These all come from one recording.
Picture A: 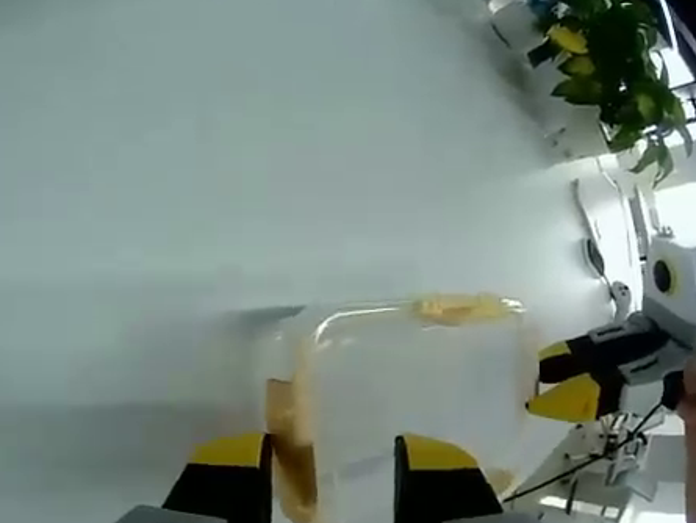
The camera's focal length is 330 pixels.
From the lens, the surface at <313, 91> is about 22 cm away.
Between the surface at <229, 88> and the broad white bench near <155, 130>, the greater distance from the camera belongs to the surface at <229, 88>.
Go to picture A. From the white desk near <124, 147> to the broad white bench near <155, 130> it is 2 cm.
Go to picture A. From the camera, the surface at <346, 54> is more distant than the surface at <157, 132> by 9 cm.
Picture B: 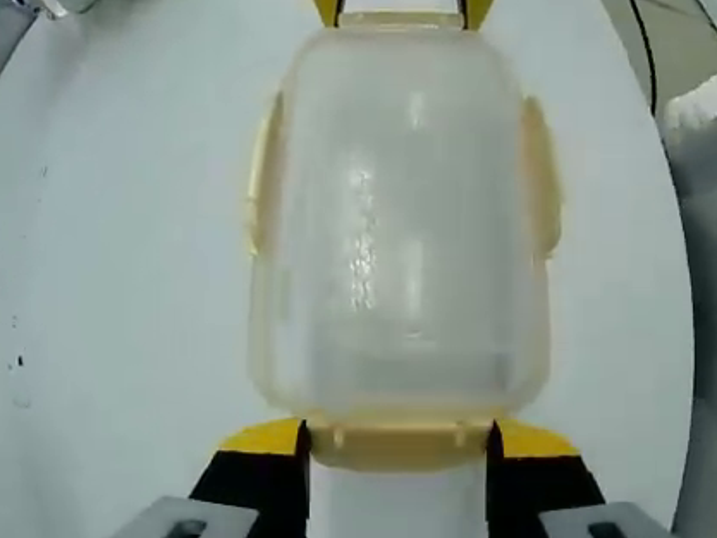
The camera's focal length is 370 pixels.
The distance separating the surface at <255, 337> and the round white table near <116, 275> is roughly 14 cm.
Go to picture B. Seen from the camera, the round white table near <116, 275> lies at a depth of 25 cm.
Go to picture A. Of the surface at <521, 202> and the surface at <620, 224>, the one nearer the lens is the surface at <521, 202>.
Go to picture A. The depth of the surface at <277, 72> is 21 cm.
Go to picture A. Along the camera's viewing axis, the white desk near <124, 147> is 15 cm out.
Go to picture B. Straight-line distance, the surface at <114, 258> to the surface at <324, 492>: 23 cm.
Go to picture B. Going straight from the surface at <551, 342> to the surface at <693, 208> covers 16 cm.
